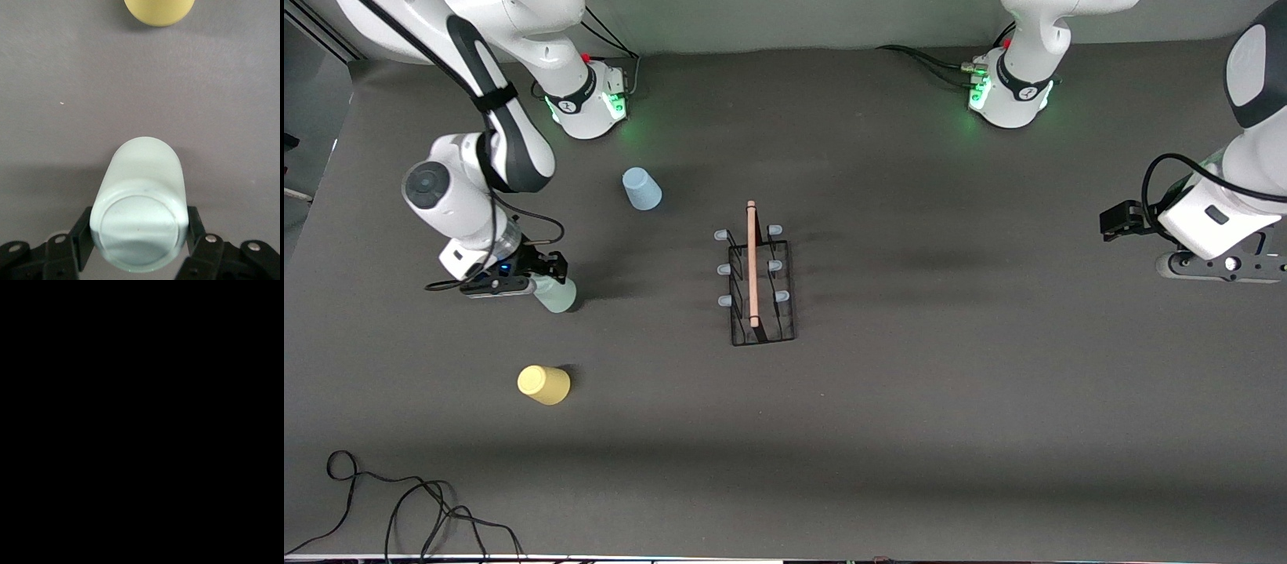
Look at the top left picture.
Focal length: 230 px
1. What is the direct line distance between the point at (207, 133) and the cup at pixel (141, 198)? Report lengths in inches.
about 5.7 in
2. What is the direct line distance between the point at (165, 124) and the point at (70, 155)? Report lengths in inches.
about 4.3 in
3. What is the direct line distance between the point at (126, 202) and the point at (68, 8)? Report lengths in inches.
about 8.4 in
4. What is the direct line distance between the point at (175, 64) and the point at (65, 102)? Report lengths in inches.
about 4.8 in
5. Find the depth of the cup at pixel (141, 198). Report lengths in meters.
about 0.122 m
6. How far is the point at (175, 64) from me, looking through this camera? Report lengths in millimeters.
about 235 mm
